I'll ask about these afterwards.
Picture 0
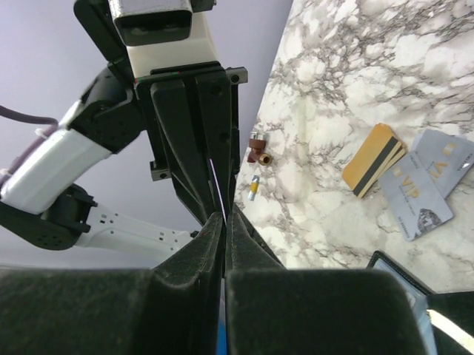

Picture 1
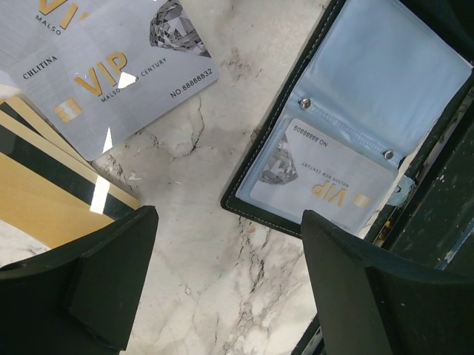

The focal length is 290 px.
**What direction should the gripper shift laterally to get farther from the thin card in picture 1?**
Left.

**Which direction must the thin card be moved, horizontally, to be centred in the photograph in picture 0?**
Left.

